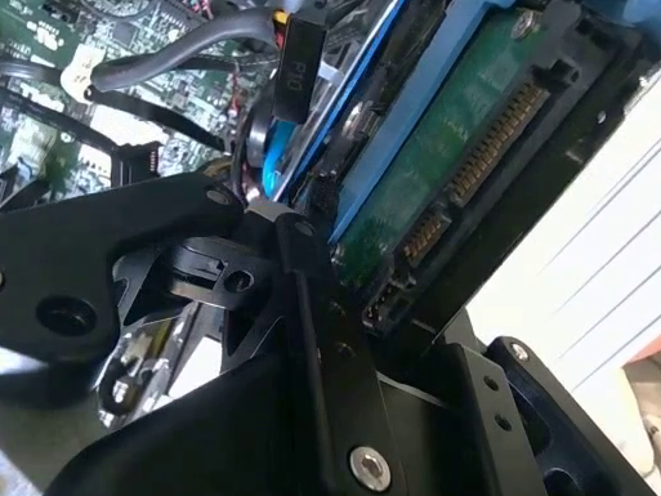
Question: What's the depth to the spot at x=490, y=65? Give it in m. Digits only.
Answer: 0.099

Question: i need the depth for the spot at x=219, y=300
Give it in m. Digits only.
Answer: 0.105

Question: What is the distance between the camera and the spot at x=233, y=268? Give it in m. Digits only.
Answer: 0.103

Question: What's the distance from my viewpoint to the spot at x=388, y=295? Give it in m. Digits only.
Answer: 0.104

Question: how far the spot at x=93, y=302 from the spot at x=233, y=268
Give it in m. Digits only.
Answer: 0.036

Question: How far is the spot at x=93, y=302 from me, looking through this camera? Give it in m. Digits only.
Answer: 0.069

